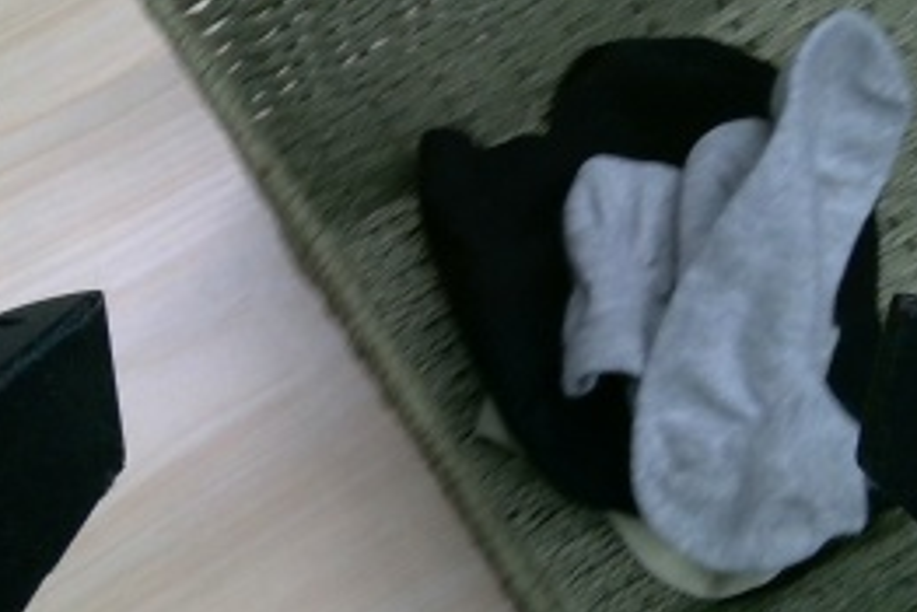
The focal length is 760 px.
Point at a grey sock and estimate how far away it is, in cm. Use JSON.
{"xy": [750, 484], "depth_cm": 21.8}
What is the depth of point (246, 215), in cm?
28.3
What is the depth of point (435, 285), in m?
0.27
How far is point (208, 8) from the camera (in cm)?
20.3
